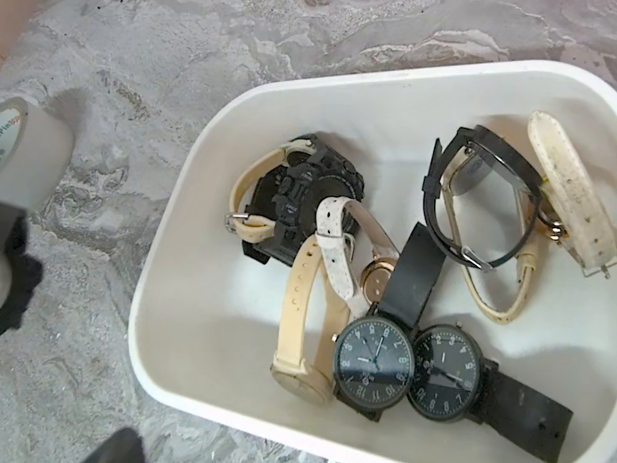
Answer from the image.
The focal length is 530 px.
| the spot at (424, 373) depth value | 26.1cm. |
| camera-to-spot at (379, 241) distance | 27.1cm. |
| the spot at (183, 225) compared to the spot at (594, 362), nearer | The spot at (594, 362). |
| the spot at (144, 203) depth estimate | 45.9cm. |
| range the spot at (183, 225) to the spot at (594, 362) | 22.7cm. |
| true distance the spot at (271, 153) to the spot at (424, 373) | 15.2cm. |
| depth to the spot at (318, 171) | 29.5cm. |
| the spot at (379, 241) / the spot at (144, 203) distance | 25.2cm. |
